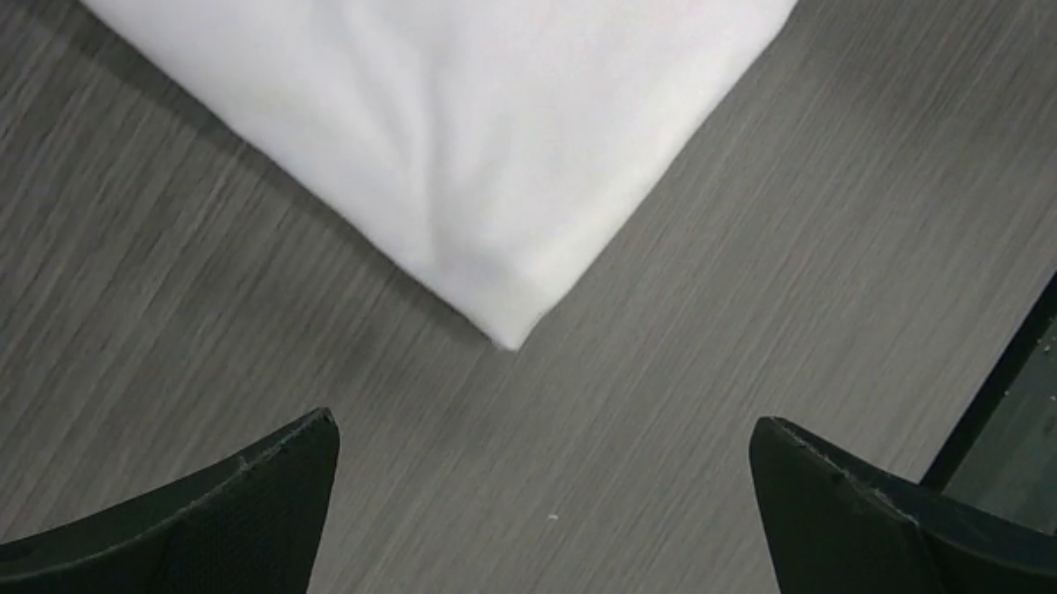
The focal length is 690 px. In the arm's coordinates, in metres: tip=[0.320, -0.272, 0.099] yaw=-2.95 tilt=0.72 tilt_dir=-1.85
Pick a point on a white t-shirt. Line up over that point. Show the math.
White t-shirt: at (423, 108)
Going straight down, the gripper lands at: (451, 334)
Gap right in the image ≈ -0.010 m
Gap up in the image ≈ 0.069 m
Image right, in the arm's axes = (cos(yaw), sin(yaw)) = (cos(-2.95), sin(-2.95)) = (-0.982, -0.190)
Image up, in the arm's axes = (-sin(yaw), cos(yaw)) = (0.190, -0.982)
Move = gap right · image right + gap up · image up = -0.010 · (-0.982, -0.190) + 0.069 · (0.190, -0.982) = (0.023, -0.066) m
Goal = tip + move = (0.320, -0.272) + (0.023, -0.066) = (0.343, -0.338) m
Distance to move = √(0.023² + (-0.066)²) = 0.070 m
Lined up before the move (within 0.02 m)? 0.070 ≥ 0.02, so no
